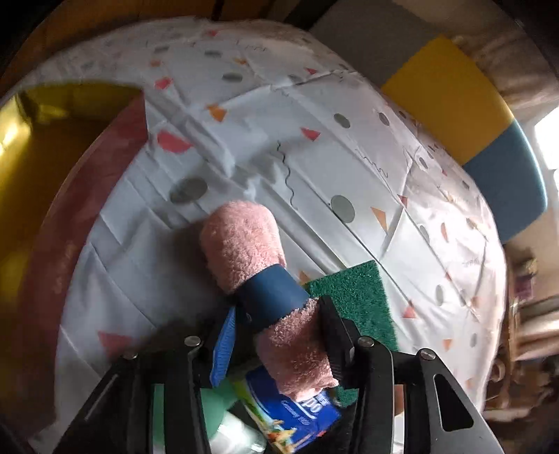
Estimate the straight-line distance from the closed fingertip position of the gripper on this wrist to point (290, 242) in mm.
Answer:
57

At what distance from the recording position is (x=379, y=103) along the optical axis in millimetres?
337

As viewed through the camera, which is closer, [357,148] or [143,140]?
[143,140]

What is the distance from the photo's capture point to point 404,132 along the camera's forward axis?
1.177 ft

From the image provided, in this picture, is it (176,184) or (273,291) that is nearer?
(273,291)

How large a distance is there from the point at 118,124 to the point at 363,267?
0.671 ft

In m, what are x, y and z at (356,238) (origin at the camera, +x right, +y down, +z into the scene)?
(0.078, -0.005, 0.202)

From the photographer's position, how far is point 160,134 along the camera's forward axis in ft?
0.52

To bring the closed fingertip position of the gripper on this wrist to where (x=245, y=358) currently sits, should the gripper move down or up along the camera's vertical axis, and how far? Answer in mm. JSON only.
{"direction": "down", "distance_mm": 40}

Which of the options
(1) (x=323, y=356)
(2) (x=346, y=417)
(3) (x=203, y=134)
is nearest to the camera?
(1) (x=323, y=356)

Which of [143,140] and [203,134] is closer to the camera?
[143,140]

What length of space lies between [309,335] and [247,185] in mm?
124

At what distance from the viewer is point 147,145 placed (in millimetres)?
150

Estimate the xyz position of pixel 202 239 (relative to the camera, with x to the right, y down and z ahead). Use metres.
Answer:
(-0.047, -0.003, 0.129)

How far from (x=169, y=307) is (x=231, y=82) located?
265 mm

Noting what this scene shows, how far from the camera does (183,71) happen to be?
0.647 ft

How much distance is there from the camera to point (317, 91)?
280 mm

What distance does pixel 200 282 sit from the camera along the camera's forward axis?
135mm

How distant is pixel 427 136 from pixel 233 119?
615 mm

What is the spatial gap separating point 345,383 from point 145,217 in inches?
6.23

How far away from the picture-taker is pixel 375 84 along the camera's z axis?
52.5 cm

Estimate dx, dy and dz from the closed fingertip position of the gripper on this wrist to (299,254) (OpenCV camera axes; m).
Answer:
(0.016, -0.028, 0.042)

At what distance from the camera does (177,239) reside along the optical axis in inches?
5.43

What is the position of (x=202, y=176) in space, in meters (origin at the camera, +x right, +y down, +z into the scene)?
(-0.061, -0.055, 0.161)

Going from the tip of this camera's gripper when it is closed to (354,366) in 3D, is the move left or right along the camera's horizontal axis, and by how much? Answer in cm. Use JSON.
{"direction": "right", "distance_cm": 2.9}

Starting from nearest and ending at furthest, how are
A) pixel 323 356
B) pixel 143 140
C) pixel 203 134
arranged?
pixel 323 356 → pixel 143 140 → pixel 203 134

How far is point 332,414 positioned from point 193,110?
296 millimetres
